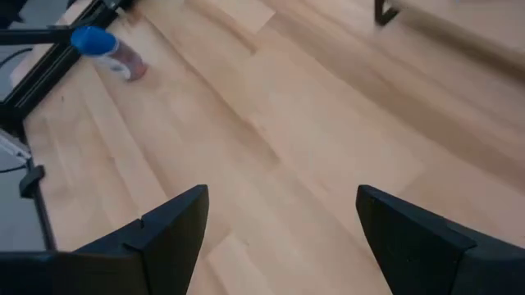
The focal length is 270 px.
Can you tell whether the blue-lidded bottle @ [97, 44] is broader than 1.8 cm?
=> Yes.
